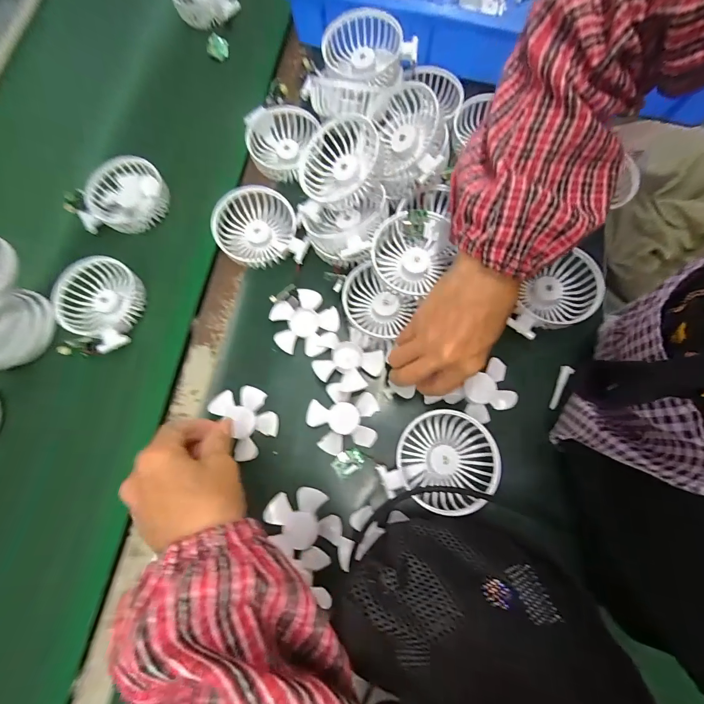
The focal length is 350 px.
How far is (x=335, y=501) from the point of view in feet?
1.124

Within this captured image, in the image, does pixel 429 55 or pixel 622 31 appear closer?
pixel 622 31

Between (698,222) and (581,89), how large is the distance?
2.725 ft

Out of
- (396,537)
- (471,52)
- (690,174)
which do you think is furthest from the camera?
(690,174)

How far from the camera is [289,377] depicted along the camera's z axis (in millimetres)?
376

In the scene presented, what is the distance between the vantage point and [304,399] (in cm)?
36.9

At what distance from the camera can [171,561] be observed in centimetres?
18.2

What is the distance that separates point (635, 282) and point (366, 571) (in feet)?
3.067

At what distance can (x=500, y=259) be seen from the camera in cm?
24.7

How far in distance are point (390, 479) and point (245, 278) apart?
26.6cm

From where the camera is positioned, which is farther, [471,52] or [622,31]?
[471,52]

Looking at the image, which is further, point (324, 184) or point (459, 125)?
point (459, 125)

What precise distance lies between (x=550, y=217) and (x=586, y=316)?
16.4 centimetres

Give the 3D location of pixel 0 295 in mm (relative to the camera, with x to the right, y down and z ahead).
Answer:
(-342, -54, 345)

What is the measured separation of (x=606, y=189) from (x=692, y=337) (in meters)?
0.118

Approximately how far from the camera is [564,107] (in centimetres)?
22.5

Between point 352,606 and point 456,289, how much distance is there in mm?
225

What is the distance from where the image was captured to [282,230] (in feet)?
1.372

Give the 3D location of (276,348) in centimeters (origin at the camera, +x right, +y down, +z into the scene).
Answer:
(-8.2, -0.4, 38.4)

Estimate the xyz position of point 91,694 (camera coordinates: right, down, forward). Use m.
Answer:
(-0.227, 0.298, 0.309)

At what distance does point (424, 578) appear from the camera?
237 millimetres

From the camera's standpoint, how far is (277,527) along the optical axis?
0.337 m

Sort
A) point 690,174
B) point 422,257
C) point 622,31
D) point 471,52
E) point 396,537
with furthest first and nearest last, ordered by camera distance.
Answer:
point 690,174
point 471,52
point 422,257
point 396,537
point 622,31
